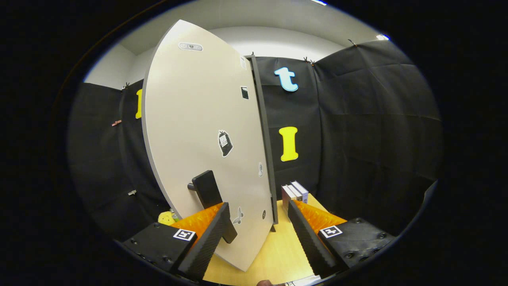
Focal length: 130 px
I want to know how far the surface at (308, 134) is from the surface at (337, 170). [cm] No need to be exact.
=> ~51 cm.
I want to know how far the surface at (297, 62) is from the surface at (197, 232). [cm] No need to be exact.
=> ~154 cm.
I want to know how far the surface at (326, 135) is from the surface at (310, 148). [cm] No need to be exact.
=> ~22 cm.
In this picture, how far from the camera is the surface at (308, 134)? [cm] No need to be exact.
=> ~118 cm.
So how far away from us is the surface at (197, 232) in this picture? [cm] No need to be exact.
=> ~7 cm.
